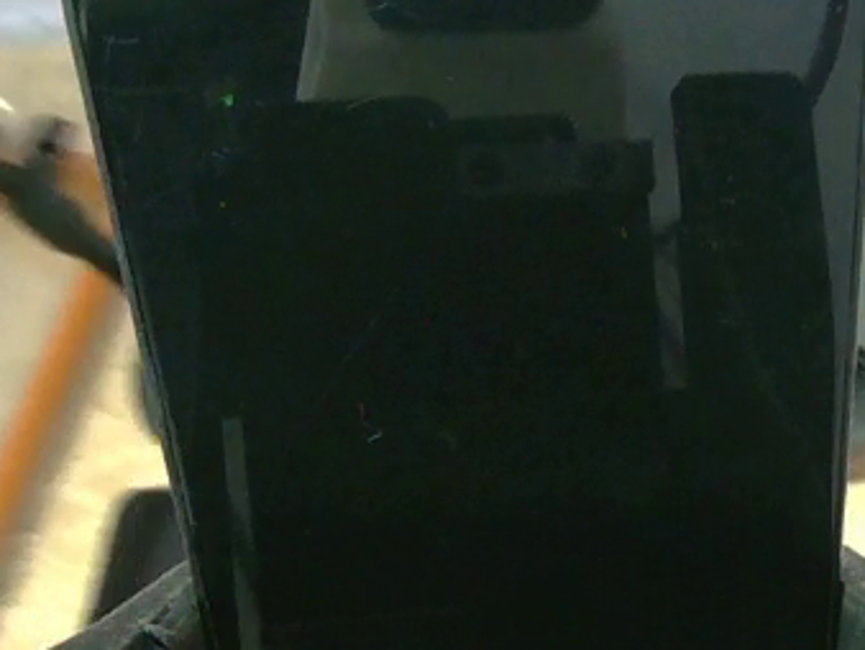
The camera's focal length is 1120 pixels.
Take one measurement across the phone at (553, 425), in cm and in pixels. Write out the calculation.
True span ≈ 6.8 cm
Edge pixels: (165, 428), (845, 424)
Apparent span = √((845 - 165)² + (428 - 424)²) = 680 px
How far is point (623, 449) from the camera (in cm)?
11.4
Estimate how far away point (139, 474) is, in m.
0.541
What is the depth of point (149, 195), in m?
0.099
